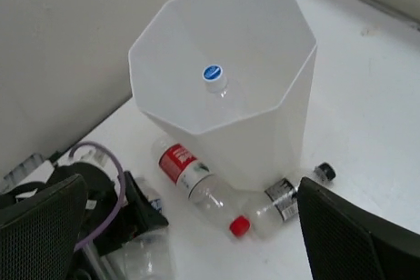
1. Please find the distance between the dark-capped bottle at (282, 195) and the gripper's fingertips. Report lengths in cm. Return JSON.
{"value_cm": 42}
